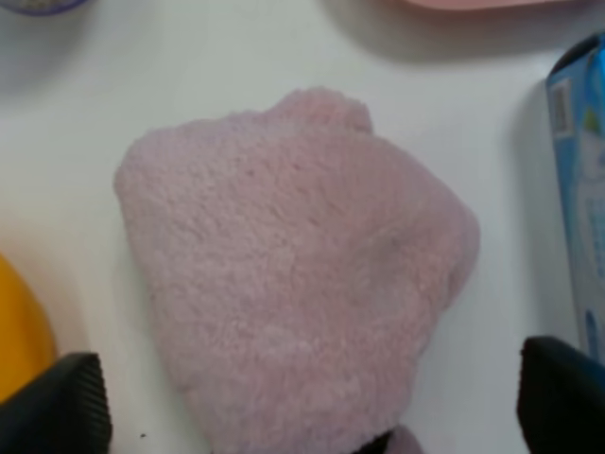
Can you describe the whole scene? A soft, fuzzy pale pink item lies in the middle of a white surface. A yellow-orange object is partly in view on the left, a blue box-like item is on the right, and parts of a purplish object and a pink object show along the top. Dark, blurry gripper tips appear in the lower corners.
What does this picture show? A fuzzy pale pink item lies on a white surface, with parts of a few other objects visible around the edges.
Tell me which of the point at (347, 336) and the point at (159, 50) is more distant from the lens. The point at (159, 50)
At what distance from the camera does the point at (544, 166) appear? 7.7 inches
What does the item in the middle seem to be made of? It seems to be made of soft, fuzzy plush fabric.
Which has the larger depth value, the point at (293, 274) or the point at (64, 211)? The point at (64, 211)
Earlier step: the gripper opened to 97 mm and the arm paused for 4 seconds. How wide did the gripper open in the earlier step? It opened to 97 mm.
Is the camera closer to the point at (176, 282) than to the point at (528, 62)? Yes
